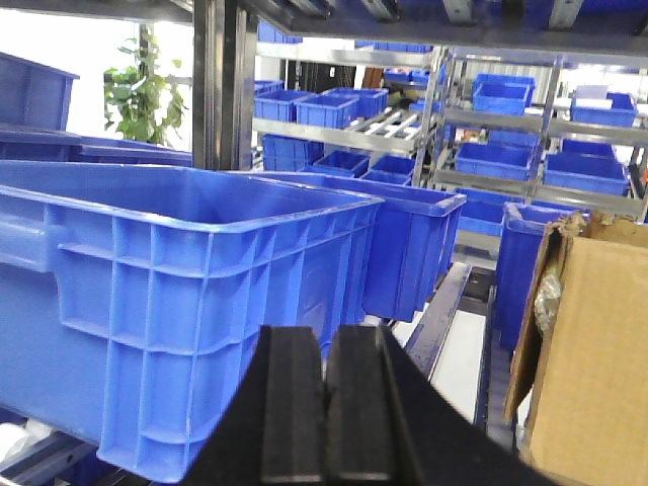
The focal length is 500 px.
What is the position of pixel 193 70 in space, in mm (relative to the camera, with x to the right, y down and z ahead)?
(-240, -289, 950)

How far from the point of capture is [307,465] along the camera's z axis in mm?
74

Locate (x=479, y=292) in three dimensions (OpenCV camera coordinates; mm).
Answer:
(331, 143, 1065)

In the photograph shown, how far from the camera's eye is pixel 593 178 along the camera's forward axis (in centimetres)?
250.4

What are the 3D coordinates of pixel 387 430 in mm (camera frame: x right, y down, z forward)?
(11, 34, 83)

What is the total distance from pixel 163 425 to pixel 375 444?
28.2 cm

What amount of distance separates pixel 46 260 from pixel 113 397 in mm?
97

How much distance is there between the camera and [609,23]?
84.7cm

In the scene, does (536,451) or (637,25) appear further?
(637,25)

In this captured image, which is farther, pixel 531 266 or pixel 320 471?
pixel 531 266

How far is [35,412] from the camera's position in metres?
0.362

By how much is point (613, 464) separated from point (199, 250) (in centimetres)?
29.6

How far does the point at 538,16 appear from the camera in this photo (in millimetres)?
876

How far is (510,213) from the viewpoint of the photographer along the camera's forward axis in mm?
739

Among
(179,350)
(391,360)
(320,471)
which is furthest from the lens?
(179,350)

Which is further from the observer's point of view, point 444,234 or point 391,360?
point 444,234

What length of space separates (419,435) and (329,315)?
1.588 feet

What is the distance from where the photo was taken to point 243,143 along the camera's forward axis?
3.481 ft

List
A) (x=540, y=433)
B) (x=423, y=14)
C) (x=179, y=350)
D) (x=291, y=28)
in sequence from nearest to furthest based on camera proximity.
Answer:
(x=179, y=350) → (x=540, y=433) → (x=423, y=14) → (x=291, y=28)

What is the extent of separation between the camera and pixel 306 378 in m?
0.095

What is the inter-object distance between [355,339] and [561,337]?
280mm

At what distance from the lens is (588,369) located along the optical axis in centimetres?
33.2

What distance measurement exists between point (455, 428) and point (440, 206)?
0.631 m
